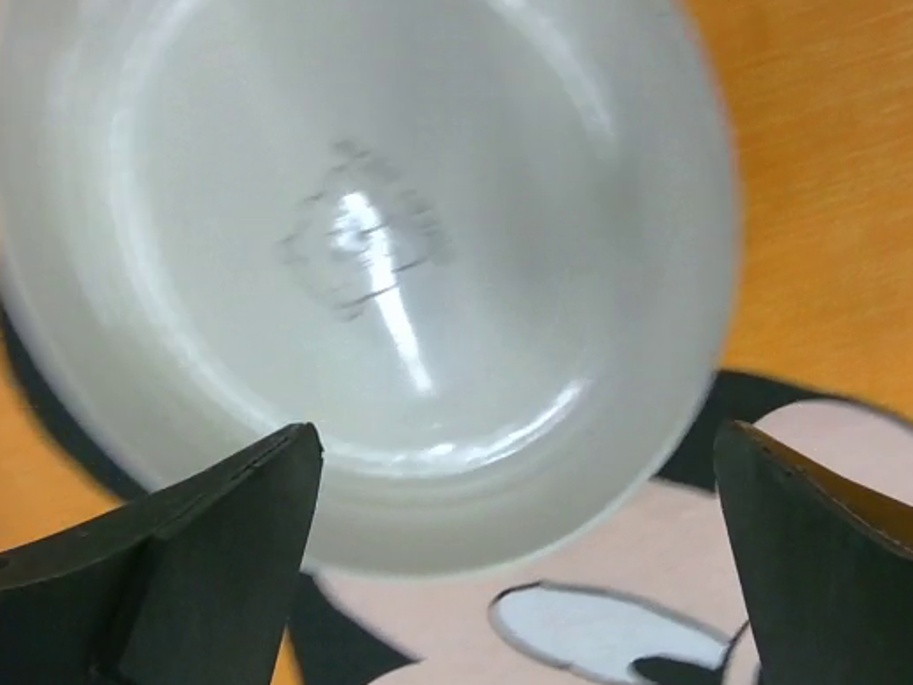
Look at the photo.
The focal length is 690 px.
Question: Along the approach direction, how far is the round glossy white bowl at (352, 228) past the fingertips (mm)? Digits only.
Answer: 68

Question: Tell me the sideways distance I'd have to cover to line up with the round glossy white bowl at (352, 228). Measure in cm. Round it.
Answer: 5 left

